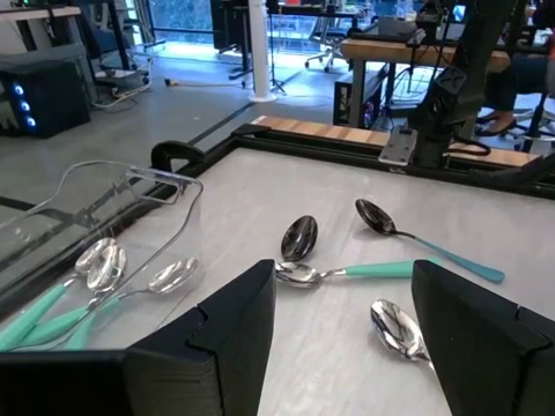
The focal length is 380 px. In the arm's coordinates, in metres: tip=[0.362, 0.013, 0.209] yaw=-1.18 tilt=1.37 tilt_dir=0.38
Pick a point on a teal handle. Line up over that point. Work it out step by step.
Teal handle: at (9, 336)
Going straight down, the gripper lands: below the image
Gap right in the image ≈ -0.265 m
Gap up in the image ≈ 0.136 m
Image right, in the arm's axes = (cos(yaw), sin(yaw)) = (cos(-1.18), sin(-1.18)) = (0.381, -0.925)
Image up, in the arm's axes = (-sin(yaw), cos(yaw)) = (0.925, 0.381)
Move = gap right × image right + gap up × image up = -0.265 × (0.381, -0.925) + 0.136 × (0.925, 0.381) = (0.025, 0.297) m
New position = tip + move = (0.362, 0.013) + (0.025, 0.297) = (0.387, 0.310) m
Distance to move = √(0.025² + 0.297²) = 0.298 m
Already lined up (within 0.02 m)? 0.298 ≥ 0.02, so no
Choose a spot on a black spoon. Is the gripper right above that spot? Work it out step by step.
Black spoon: at (300, 237)
Going straight down, the gripper lands: below the image
Gap right in the image ≈ -0.014 m
Gap up in the image ≈ 0.275 m
Image right, in the arm's axes = (cos(yaw), sin(yaw)) = (cos(-1.18), sin(-1.18)) = (0.381, -0.925)
Image up, in the arm's axes = (-sin(yaw), cos(yaw)) = (0.925, 0.381)
Move = gap right × image right + gap up × image up = -0.014 × (0.381, -0.925) + 0.275 × (0.925, 0.381) = (0.249, 0.118) m
New position = tip + move = (0.362, 0.013) + (0.249, 0.118) = (0.611, 0.131) m
Distance to move = √(0.249² + 0.118²) = 0.276 m
Lined up (within 0.02 m)? 0.276 ≥ 0.02, so no
